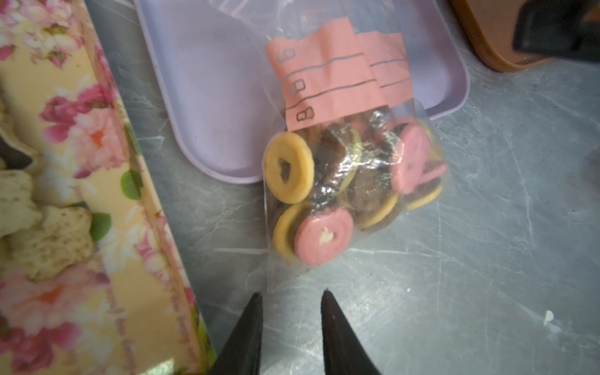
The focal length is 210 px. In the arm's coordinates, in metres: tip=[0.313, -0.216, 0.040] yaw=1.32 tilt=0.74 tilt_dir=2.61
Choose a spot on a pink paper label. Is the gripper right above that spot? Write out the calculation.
Pink paper label: at (328, 77)
Spot straight below the gripper: (283, 291)
Offset right in the picture ≈ 0.008 m
Offset up in the picture ≈ 0.091 m
Picture right, in the arm's axes = (cos(yaw), sin(yaw)) = (cos(1.32), sin(1.32)) = (0.248, 0.969)
Picture up, in the arm's axes = (-sin(yaw), cos(yaw)) = (-0.969, 0.248)
Move = offset right * picture right + offset up * picture up = 0.008 * (0.248, 0.969) + 0.091 * (-0.969, 0.248) = (-0.086, 0.030) m
Goal = tip + move = (0.313, -0.216) + (-0.086, 0.030) = (0.227, -0.186) m
Distance to move = sqrt((-0.086)^2 + 0.030^2) = 0.091 m
Lined up (within 0.02 m)? 0.091 >= 0.02, so no
